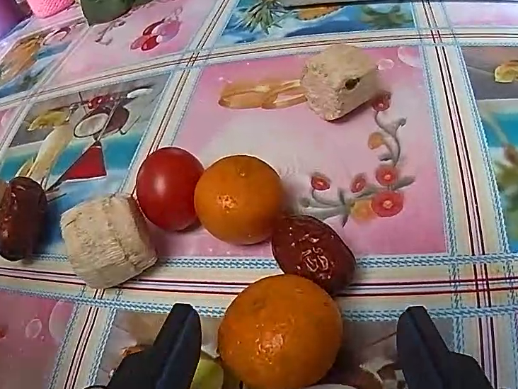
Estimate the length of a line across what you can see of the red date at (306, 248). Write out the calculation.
True span ≈ 3.1 cm
Endpoints: (272, 232), (354, 271)
Span in the image = √((354 − 272)² + (271 − 232)²) = 91 px
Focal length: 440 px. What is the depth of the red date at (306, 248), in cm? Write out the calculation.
Distance from the camera = focal length × true span ÷ span in the image = 440 × 3.1 ÷ 91 = 15.0 cm
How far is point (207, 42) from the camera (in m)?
0.267
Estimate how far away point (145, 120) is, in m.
0.230
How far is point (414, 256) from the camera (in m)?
0.147
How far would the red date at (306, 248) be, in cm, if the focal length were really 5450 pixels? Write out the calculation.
Distance from the camera = focal length × true span ÷ span in the image = 5450 × 3.1 ÷ 91 = 185.7 cm
